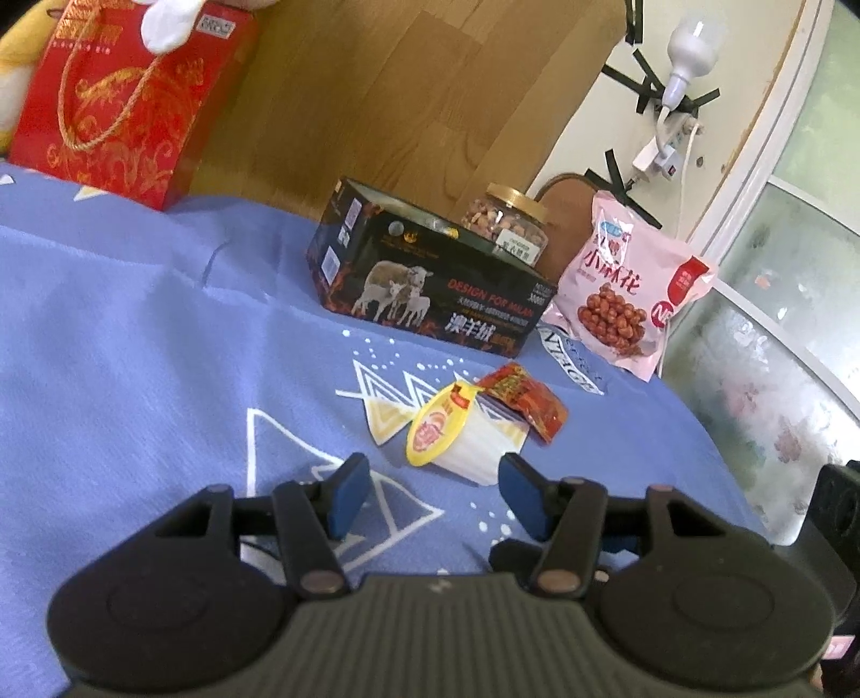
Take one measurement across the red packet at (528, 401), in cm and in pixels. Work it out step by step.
Actual size ~ 7.1 cm
Edge pixels: (491, 373), (562, 426)
Size in pixels = sqrt((562 - 491)**2 + (426 - 373)**2) = 89 px
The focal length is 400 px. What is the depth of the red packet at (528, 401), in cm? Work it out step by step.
Depth = focal length * actual size / size in pixels = 400 * 7.1 / 89 = 31.9 cm
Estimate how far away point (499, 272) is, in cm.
32.4
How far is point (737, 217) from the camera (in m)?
0.606
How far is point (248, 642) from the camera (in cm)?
4.3
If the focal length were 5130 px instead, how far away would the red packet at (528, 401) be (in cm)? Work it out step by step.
Depth = focal length * actual size / size in pixels = 5130 * 7.1 / 89 = 409.2 cm
